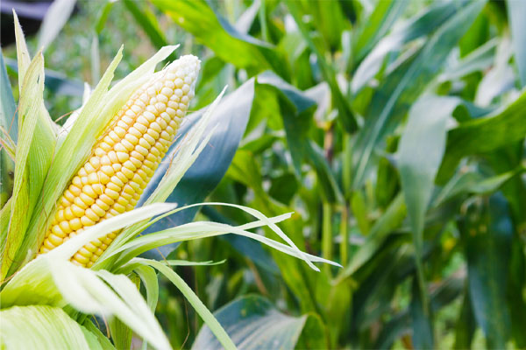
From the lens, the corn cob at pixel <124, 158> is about 440 millimetres away.
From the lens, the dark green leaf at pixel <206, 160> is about 535 millimetres away.
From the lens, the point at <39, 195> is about 445 millimetres away.
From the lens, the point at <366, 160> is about 750 millimetres away.
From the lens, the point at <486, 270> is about 796 millimetres away.
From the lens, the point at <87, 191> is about 439 millimetres away.
